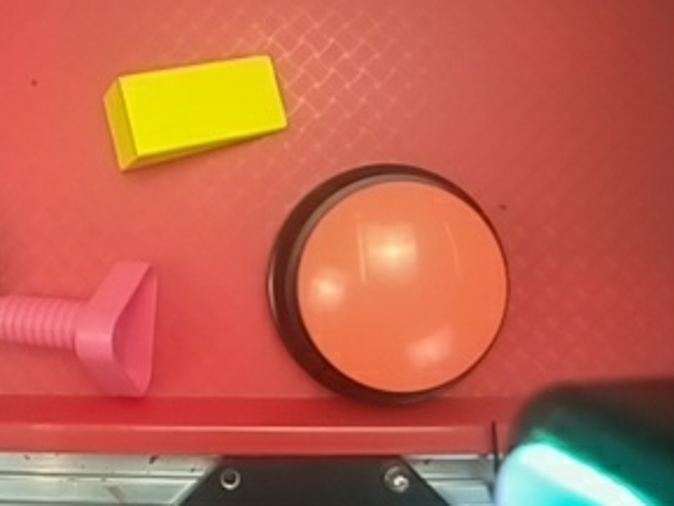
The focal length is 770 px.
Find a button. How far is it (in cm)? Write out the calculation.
Location: (395, 283)
Edges: (271, 284), (504, 284)
Size in the image = 504 - 271 = 233 px
True size ≈ 8.3 cm
Distance = focal length * true size / size in the image = 770 * 8.3 / 233 = 27.4 cm
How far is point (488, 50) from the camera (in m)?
0.31
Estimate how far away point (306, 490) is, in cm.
29.3
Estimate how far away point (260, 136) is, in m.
0.30
